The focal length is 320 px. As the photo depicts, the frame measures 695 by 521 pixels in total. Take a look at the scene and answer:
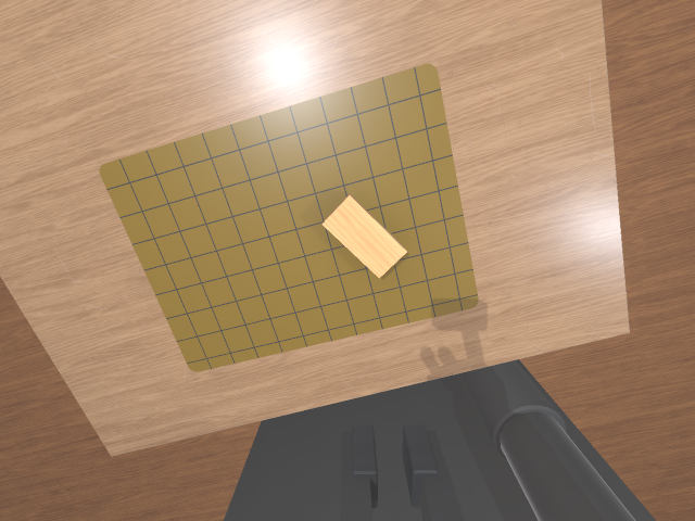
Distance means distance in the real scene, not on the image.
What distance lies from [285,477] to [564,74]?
2.767 ft

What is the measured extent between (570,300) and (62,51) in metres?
0.598

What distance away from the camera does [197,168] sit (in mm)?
345

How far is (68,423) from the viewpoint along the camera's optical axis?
4.615 ft

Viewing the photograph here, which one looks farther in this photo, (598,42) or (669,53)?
(669,53)

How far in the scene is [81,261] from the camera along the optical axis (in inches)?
14.90

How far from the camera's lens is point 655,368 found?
1.253m

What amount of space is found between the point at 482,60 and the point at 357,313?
11.45 inches

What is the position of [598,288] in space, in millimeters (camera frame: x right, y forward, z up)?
(287, 369, -32)

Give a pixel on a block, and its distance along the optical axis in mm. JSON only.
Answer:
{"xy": [364, 236], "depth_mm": 337}

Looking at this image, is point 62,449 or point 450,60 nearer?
point 450,60

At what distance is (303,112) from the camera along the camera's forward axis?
1.074 feet

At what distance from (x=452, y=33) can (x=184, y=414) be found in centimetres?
54.2

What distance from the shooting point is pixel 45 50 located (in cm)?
32.0

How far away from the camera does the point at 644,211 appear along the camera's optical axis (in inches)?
43.08

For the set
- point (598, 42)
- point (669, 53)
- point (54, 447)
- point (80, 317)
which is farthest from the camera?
point (54, 447)

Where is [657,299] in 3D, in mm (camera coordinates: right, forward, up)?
(1127, 1177, -140)

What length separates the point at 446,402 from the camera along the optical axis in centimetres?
77.7
